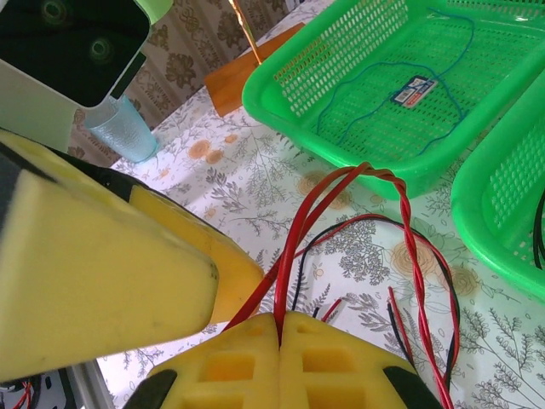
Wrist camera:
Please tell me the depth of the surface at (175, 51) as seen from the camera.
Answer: 0.655 metres
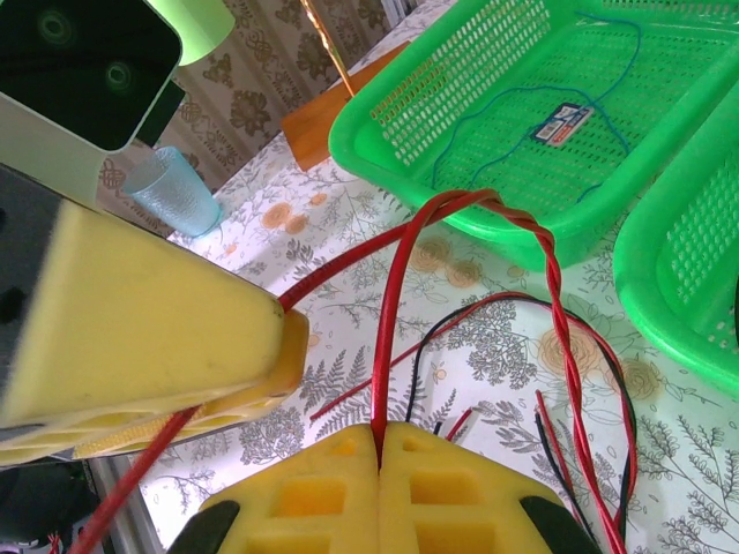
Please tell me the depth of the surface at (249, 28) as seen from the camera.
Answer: 0.639 metres
